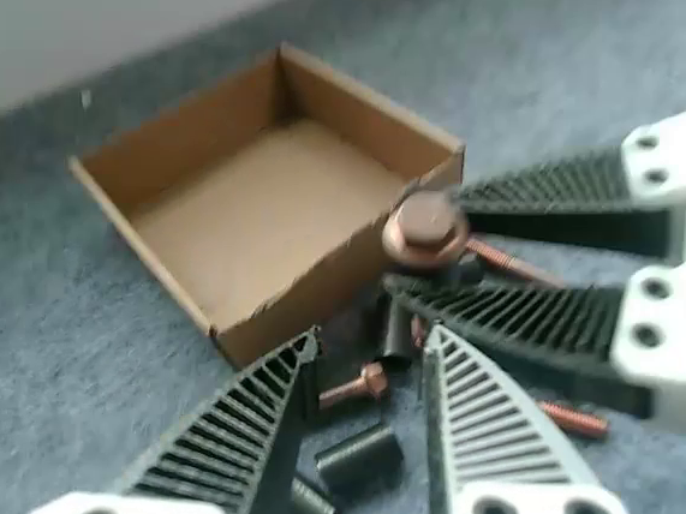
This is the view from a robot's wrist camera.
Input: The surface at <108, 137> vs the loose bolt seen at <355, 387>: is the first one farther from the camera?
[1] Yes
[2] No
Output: 1
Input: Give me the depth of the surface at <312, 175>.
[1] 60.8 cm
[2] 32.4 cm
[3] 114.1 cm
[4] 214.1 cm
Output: 2
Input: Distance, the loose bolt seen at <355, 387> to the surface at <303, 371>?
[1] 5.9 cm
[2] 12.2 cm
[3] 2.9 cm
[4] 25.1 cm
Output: 2
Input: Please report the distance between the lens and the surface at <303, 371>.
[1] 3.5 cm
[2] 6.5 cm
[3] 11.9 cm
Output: 3
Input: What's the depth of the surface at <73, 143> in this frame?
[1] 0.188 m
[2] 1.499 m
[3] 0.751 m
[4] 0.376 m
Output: 4
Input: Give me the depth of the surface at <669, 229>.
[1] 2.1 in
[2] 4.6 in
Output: 2
